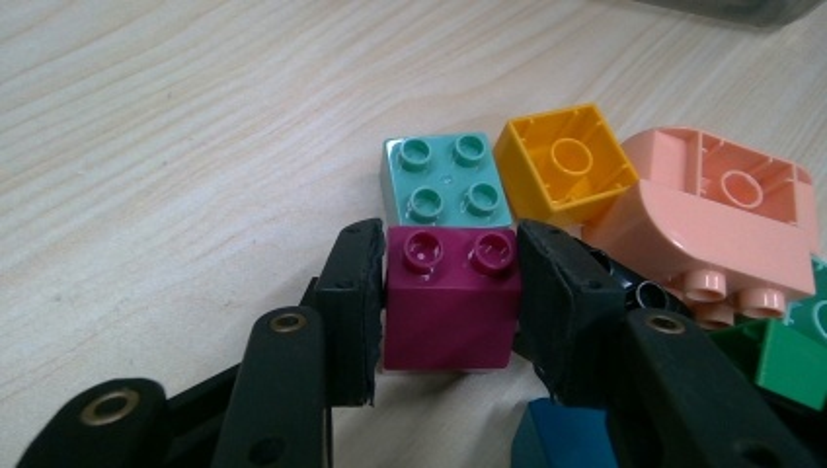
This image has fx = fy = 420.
Query: Please check if the magenta brick located at [449, 297]'s width goes beyond 0.05 m. Return JSON.
Result: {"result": false}
Query: What's the length of the vector from the upturned yellow brick located at [564, 164] to the mint brick located at [445, 180] (meters)? Return JSON.
Result: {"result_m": 0.040}
Query: need distance the magenta brick located at [449, 297] to the peach brick located at [716, 221]
Report lengths in meters. Return JSON.
Result: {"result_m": 0.079}
